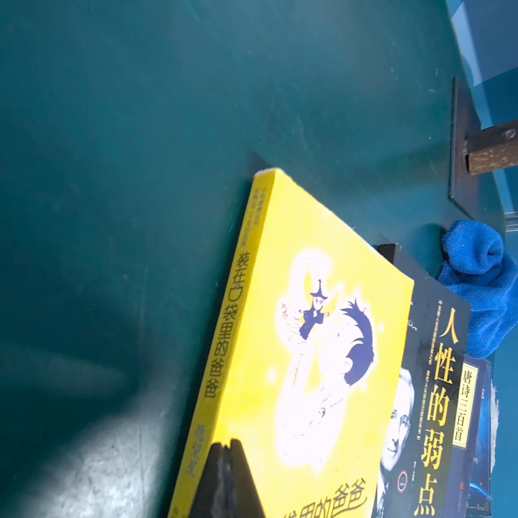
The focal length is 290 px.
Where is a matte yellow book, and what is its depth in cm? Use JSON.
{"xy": [308, 340], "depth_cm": 13.5}
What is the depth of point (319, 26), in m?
0.170
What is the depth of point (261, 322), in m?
0.118
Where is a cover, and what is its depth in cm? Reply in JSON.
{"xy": [423, 430], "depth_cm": 24.0}
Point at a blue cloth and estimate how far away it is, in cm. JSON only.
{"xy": [481, 274], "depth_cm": 31.6}
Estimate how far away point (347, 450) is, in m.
0.156
